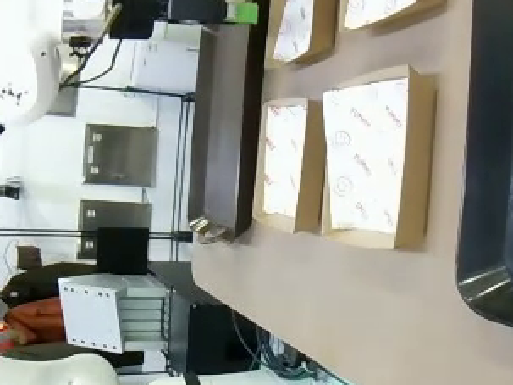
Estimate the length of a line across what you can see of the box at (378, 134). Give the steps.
Physical size: about 15.2 cm
Edges: (377, 246), (379, 72)
Size in pixels = sqrt((379 - 377)^2 + (246 - 72)^2) = 174 px
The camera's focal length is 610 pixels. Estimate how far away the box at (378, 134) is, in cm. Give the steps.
Depth = focal length * physical size / size in pixels = 610 * 15.2 / 174 = 53.3 cm
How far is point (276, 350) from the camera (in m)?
1.072
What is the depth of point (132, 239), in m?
2.412
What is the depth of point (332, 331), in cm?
62.3
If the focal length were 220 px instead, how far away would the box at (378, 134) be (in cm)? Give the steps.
Depth = focal length * physical size / size in pixels = 220 * 15.2 / 174 = 19.2 cm
